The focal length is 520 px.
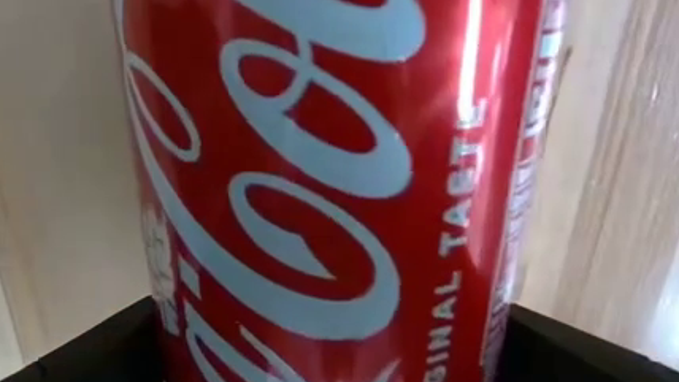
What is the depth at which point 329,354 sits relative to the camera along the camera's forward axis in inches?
2.70

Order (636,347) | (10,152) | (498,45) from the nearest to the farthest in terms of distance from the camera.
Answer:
(498,45) → (10,152) → (636,347)

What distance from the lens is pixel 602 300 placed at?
0.484 ft

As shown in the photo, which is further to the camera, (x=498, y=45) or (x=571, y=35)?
(x=571, y=35)

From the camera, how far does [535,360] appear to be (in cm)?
8.7

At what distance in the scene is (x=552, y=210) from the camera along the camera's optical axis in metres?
0.134

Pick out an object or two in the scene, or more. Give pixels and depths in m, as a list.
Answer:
- red cola can (335, 213): 0.063 m

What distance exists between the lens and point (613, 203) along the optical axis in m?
0.137

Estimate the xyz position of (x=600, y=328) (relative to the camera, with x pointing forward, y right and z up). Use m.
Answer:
(0.151, 0.074, -0.040)

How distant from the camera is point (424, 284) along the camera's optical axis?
0.225ft

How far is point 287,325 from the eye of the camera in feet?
0.221

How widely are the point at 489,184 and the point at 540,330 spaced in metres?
0.035

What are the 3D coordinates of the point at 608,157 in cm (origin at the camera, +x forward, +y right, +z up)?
(13.2, 6.5, 0.8)

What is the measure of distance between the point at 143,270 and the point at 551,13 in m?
0.099

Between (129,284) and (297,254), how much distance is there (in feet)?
0.243

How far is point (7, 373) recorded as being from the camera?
123mm

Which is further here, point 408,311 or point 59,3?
point 59,3
